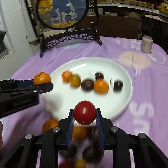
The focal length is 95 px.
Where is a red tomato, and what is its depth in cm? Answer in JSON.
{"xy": [85, 112], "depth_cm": 10.4}
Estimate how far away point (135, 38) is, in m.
0.949
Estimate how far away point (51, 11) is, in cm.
37.7
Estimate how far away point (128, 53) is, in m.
0.411
